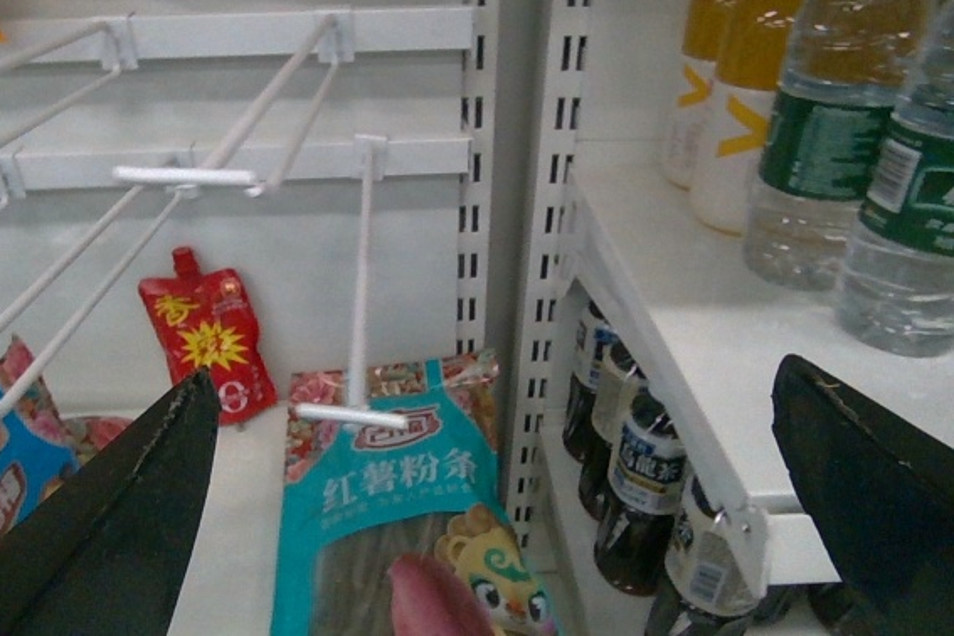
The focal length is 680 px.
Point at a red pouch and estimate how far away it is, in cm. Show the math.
Location: (201, 312)
Edges: (165, 351), (255, 318)
Apparent span = √((255 − 165)² + (351 − 318)²) = 96 px
Physical span ≈ 8.6 cm
Depth = focal length × physical span / apparent span = 680 × 8.6 / 96 = 60.9 cm
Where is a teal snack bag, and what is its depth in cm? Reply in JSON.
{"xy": [399, 542], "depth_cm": 47.6}
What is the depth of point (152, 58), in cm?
48.4
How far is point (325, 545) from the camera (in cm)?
49.5
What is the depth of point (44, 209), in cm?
54.6
